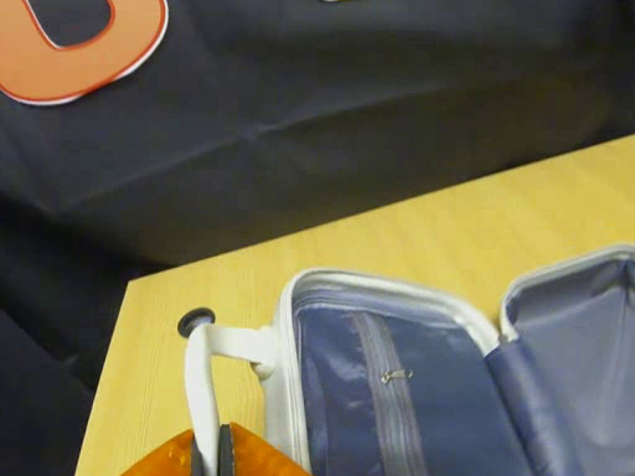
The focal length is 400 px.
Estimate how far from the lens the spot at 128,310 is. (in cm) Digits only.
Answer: 51.1
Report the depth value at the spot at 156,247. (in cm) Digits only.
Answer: 58.2
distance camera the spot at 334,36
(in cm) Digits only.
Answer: 46.9
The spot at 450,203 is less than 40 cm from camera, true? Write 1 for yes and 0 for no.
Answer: 0
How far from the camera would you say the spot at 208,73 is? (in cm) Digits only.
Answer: 46.5
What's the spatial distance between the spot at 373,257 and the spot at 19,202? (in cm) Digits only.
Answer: 53.0
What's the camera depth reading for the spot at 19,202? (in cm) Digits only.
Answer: 47.9
